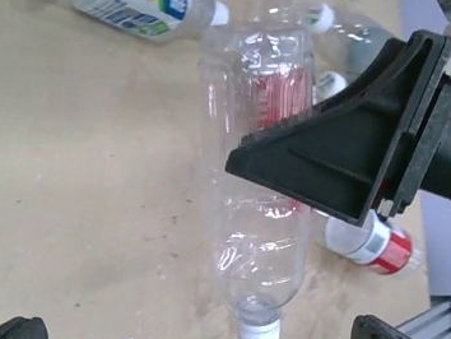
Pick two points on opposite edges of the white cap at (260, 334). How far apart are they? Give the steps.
Real size: about 2.8 cm
Edge pixels: (238, 336), (279, 333)
Size in pixels = sqrt((279 - 238)^2 + (336 - 333)^2) = 41 px
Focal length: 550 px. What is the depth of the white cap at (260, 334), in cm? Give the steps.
Depth = focal length * real size / size in pixels = 550 * 2.8 / 41 = 37.6 cm
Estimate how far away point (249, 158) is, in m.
0.299
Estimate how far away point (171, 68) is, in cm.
49.7
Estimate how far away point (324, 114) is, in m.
0.280
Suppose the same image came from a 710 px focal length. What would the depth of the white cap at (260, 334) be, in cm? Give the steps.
Depth = focal length * real size / size in pixels = 710 * 2.8 / 41 = 48.5 cm
